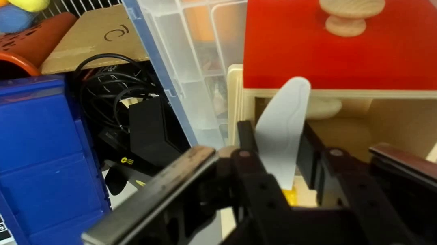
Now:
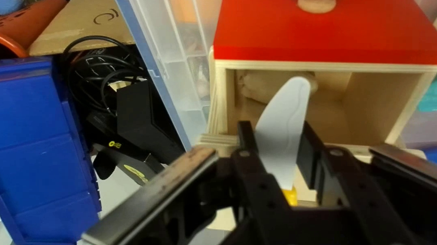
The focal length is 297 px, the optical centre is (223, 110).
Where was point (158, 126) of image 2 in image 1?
[172, 142]
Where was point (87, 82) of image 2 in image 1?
[99, 99]
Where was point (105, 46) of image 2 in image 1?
[117, 63]
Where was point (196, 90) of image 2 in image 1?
[213, 108]
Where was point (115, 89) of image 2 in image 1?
[127, 105]
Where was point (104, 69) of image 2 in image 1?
[116, 86]
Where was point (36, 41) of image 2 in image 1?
[47, 59]
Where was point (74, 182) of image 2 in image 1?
[87, 200]
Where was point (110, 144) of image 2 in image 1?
[122, 160]
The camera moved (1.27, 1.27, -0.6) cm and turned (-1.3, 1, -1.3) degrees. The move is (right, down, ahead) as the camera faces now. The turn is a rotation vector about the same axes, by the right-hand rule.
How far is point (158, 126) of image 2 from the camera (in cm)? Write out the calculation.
In image 1: (172, 142)
Lens distortion: small
Corrected for the turn = (172, 142) rotated by (1.3, -1, 1.3) degrees = (166, 134)
Disparity in x = 166 - 158 = 8 px, too small to triangulate
Depth by eye ≈ 46.1 cm
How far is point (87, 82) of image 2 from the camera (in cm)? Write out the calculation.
In image 1: (99, 99)
Lens distortion: small
Corrected for the turn = (99, 99) rotated by (1.3, -1, 1.3) degrees = (93, 89)
Disparity in y = 89 - 82 = 7 px, too small to triangulate
Depth by eye ≈ 48.4 cm
